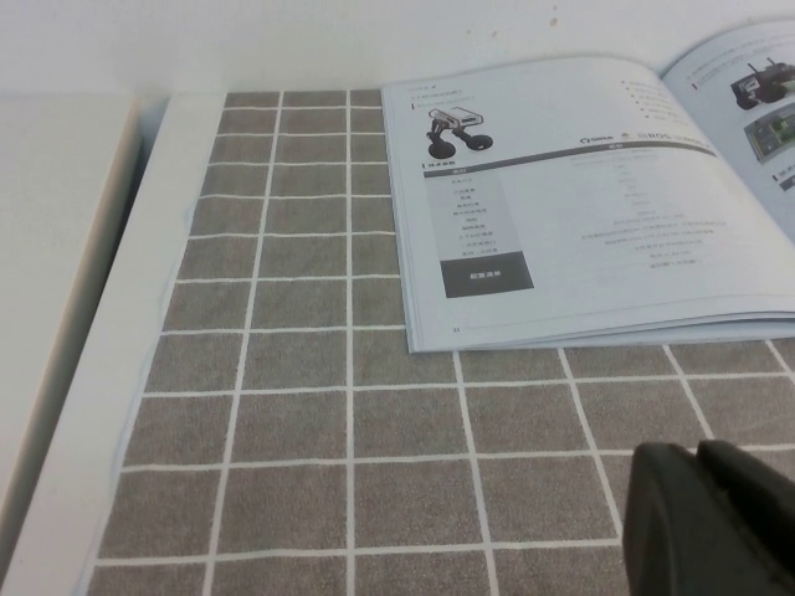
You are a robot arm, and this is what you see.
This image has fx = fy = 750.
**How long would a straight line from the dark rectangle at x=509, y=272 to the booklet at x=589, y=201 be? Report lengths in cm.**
8.0 centimeters.

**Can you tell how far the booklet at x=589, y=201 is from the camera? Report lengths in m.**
0.432 meters.

